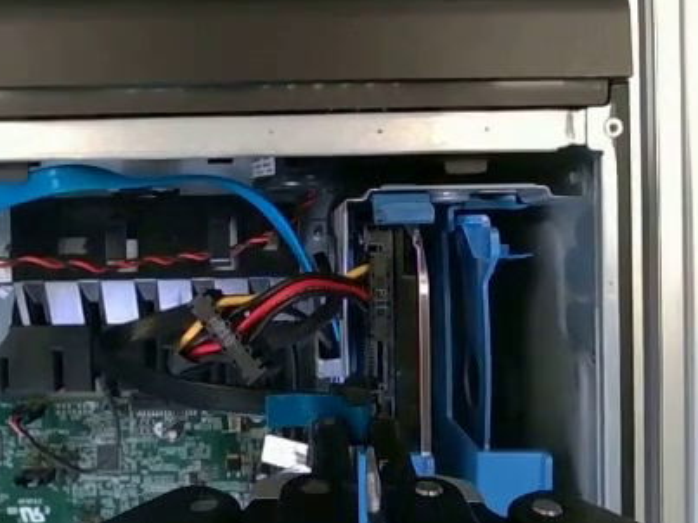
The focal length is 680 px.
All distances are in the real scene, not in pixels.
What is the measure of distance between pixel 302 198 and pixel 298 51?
0.227ft

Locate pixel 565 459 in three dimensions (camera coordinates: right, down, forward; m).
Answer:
(0.067, 0.061, 0.215)

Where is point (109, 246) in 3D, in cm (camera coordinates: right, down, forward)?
(-8.4, -0.5, 23.3)

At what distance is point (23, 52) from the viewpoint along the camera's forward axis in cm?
17.2

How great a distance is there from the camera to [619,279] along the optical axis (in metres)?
0.190

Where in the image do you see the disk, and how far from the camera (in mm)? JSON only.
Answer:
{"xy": [400, 324], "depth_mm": 202}

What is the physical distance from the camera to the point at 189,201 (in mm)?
242

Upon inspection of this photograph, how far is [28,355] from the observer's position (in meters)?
0.248

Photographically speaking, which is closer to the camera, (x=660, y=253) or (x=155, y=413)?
(x=155, y=413)

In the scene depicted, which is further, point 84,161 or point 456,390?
point 456,390

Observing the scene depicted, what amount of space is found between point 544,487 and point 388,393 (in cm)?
5.1

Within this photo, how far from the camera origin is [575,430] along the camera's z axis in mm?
210

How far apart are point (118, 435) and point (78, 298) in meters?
0.095

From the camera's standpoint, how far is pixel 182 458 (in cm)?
33.0

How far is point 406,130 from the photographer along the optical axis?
0.180m

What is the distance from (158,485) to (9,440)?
0.076 m

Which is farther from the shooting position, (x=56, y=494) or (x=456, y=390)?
(x=56, y=494)

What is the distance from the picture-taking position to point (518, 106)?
18.2 centimetres
